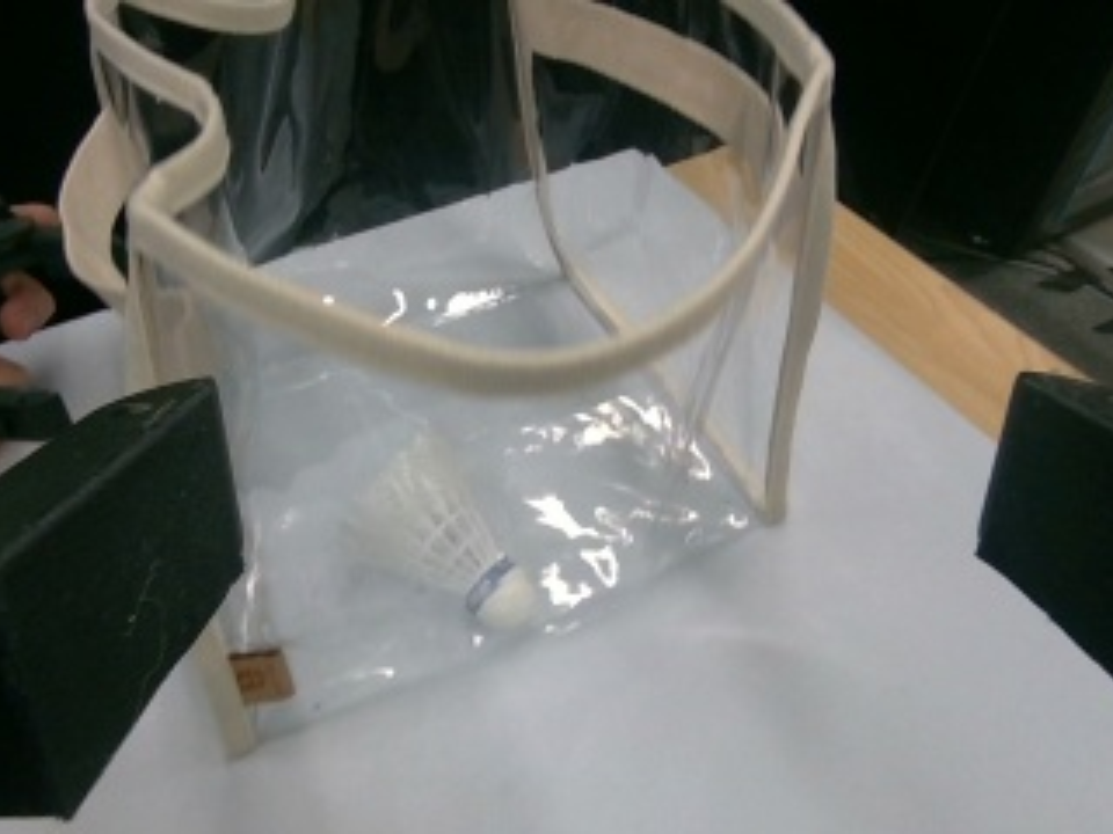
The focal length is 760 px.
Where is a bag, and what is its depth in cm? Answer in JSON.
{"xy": [478, 203], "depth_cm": 52.6}
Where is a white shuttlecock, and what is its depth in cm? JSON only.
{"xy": [415, 522], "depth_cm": 35.1}
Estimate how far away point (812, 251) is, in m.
0.232
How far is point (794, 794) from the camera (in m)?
0.268
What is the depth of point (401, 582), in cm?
33.0
